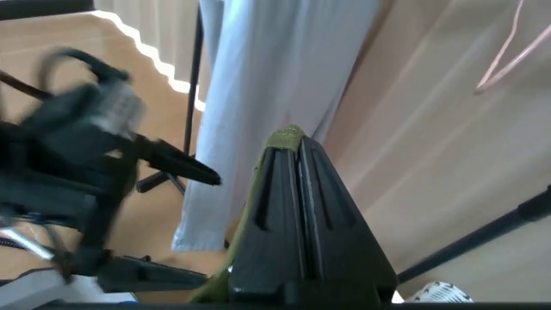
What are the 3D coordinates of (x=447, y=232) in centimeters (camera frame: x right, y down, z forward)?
(46.3, 20.6, 75.1)

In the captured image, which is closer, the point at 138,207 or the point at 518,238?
the point at 518,238

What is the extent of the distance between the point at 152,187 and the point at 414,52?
2.954 feet

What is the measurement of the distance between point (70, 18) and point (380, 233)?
1813 millimetres

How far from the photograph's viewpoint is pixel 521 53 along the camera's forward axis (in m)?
0.495

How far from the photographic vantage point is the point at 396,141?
718 mm

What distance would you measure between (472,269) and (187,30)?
1.168 metres

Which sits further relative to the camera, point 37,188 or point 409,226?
point 409,226

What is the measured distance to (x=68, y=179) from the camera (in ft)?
0.780

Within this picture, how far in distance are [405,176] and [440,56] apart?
311mm

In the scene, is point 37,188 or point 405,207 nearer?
point 37,188

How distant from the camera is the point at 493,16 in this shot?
0.495 metres

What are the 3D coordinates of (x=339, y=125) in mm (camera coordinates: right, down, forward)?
(185, -87, 799)

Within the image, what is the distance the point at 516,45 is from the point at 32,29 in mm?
1870

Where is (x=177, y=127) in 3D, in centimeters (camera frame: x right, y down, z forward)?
(-41.1, -12.3, 120.0)

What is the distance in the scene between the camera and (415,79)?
622 mm

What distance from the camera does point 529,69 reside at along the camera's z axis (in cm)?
49.9

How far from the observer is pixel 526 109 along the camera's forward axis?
528 millimetres

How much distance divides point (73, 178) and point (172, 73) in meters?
1.116

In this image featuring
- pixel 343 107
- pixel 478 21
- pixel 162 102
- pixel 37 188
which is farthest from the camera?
pixel 162 102

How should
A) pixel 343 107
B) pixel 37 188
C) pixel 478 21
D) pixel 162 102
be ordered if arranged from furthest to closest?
pixel 162 102
pixel 343 107
pixel 478 21
pixel 37 188

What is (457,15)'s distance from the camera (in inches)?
20.59

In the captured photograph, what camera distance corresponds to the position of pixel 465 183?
0.661 m
